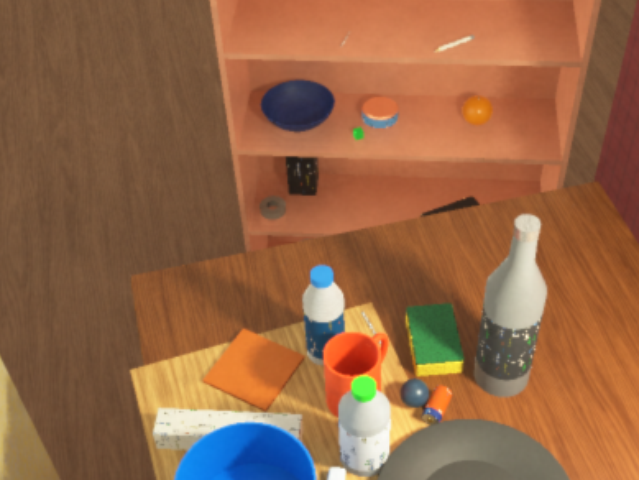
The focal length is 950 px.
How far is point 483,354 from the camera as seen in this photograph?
1259 mm

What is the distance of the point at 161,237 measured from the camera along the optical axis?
2811mm

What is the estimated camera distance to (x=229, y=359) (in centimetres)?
135.4

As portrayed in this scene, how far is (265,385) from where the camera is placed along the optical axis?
131.9 centimetres

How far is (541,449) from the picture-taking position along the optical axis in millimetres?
1215

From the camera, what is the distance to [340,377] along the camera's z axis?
121.1 centimetres

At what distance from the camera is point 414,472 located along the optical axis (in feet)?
3.973

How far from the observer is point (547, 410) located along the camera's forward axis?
1.281 meters
